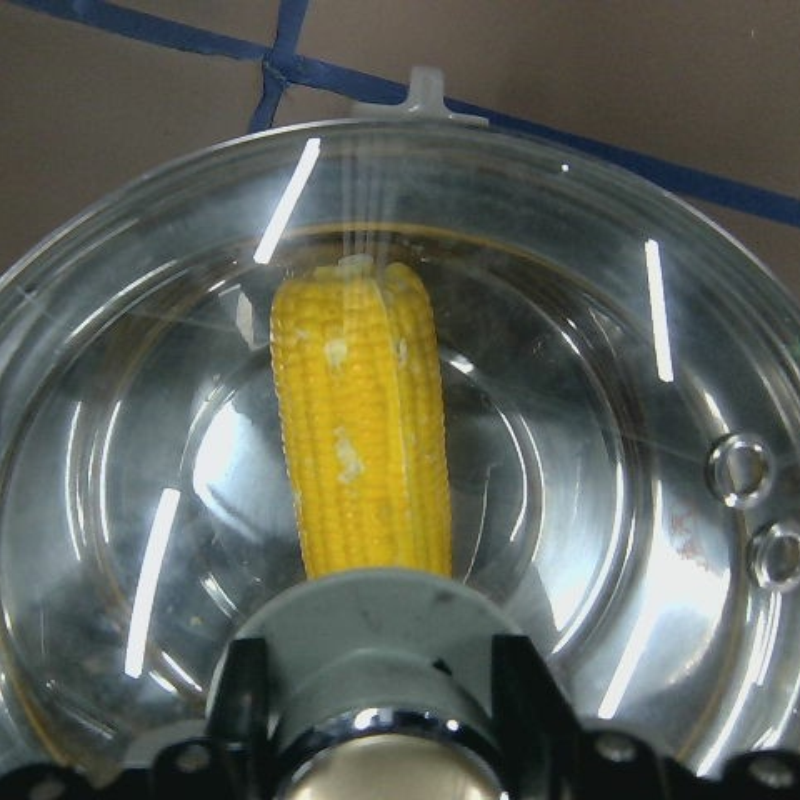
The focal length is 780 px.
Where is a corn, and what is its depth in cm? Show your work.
Location: (359, 434)
Endpoints: (282, 429), (444, 411)
Apparent size = √((444 − 282)² + (429 − 411)²) = 163 px
Physical size ≈ 5.0 cm
Distance = focal length × physical size / apparent size = 780 × 5.0 / 163 = 23.9 cm
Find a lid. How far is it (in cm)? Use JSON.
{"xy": [85, 499], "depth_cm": 25.3}
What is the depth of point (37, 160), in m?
0.305
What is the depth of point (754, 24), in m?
0.283
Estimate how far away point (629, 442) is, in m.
0.243
